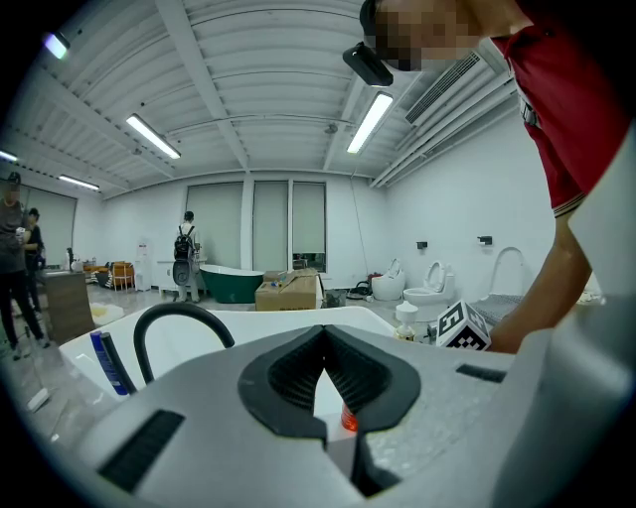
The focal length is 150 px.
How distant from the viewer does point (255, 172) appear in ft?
10.404

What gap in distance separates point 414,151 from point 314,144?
6.120ft

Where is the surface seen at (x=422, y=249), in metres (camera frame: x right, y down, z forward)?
(2.008, -0.070, 2.595)

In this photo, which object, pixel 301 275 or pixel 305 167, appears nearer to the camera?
pixel 301 275

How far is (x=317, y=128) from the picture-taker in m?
2.090

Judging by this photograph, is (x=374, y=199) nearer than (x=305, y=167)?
No

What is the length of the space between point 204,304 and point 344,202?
3650 millimetres

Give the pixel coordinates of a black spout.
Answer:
(179, 310)

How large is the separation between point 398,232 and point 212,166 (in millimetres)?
4686

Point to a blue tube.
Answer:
(106, 365)

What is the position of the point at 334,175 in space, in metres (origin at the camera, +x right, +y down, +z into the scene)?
(0.363, -1.943, 3.469)

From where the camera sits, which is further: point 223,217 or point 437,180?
point 223,217

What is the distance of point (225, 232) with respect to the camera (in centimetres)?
315.2

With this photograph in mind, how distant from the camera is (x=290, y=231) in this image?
10.679ft

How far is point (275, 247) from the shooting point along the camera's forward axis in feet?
10.942

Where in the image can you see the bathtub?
(248, 327)

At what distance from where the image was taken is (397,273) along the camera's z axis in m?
2.964

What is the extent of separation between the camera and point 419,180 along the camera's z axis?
8.244 feet

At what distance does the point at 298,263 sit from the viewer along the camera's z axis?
131.20 inches

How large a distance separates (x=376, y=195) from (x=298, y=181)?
1.997m
